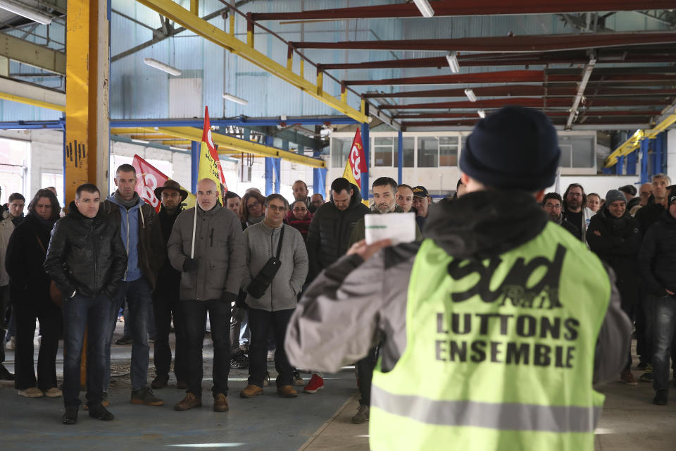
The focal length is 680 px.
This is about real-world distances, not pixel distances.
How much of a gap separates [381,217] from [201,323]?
4.01 meters

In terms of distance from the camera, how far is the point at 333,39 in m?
19.1

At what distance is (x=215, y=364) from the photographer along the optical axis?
534 centimetres

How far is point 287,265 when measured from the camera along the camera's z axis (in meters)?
5.70

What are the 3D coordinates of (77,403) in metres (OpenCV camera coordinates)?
(-1.84, 1.26, 4.82)

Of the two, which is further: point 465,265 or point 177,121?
point 177,121

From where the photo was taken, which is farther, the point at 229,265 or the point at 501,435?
the point at 229,265

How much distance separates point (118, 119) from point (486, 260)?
19.2 meters

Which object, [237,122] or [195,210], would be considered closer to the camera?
[195,210]

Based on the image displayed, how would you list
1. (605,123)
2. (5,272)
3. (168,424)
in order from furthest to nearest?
(605,123) → (5,272) → (168,424)

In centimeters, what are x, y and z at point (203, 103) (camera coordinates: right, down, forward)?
(-367, -334, 1867)

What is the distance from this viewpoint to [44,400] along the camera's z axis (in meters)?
5.44

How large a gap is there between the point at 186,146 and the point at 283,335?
25218mm

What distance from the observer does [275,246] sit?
18.6 ft

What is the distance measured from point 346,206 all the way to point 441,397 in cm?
439

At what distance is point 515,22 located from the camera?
18.7 meters

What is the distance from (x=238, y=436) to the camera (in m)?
4.57

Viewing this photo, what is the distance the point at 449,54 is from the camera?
10281 millimetres

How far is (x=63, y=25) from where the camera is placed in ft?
61.1

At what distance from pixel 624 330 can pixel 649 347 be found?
223 inches

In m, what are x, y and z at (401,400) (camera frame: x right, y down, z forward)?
(0.13, 0.35, 1.37)

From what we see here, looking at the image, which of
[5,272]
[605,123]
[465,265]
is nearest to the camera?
[465,265]

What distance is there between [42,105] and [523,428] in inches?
603
